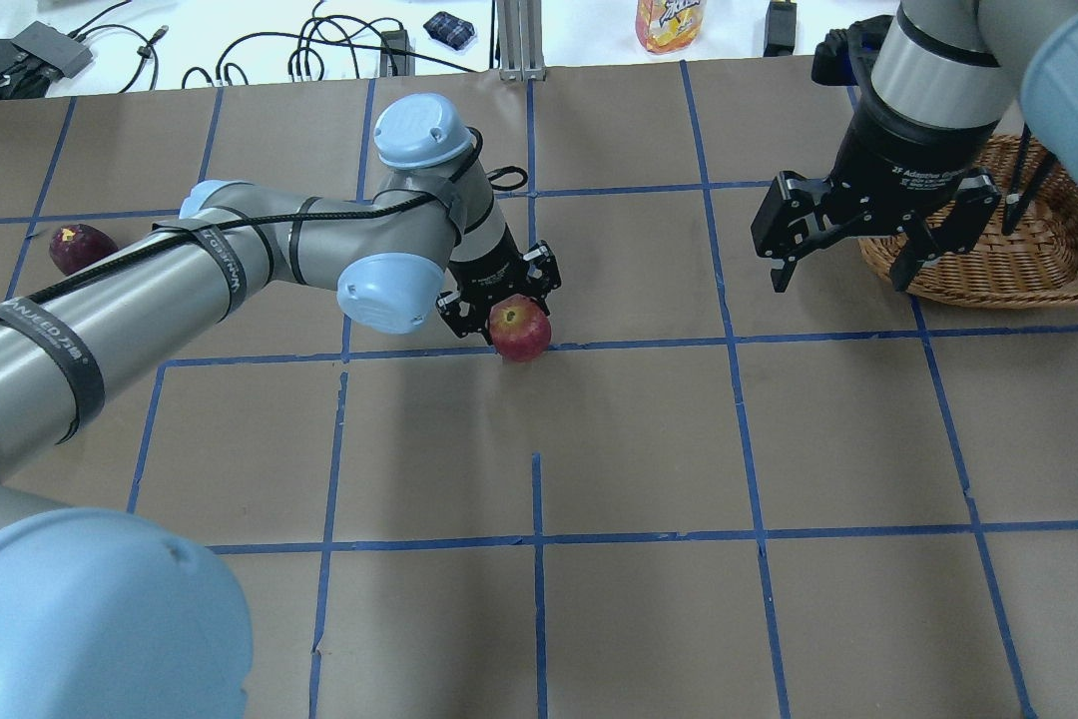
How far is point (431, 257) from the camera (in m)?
0.55
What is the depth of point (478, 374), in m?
0.87
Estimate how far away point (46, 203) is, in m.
1.03
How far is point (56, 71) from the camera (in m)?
1.23
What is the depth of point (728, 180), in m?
0.97
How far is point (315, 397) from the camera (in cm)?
87.2
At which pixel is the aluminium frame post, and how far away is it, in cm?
(520, 22), 97.4 cm
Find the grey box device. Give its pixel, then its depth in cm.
(67, 55), 122.9 cm
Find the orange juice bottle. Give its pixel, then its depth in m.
(662, 26), 1.147 m
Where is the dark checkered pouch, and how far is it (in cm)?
(454, 32), 121.0 cm
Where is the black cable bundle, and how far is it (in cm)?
(393, 43), 118.8 cm
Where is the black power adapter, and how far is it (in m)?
(781, 17), 1.167 m
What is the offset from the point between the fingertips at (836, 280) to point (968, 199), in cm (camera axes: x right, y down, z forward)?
5.0, -4.4, -8.3
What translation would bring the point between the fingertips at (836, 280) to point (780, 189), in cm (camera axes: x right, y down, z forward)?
-7.2, -5.3, -7.4
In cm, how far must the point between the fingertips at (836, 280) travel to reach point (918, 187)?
13.8
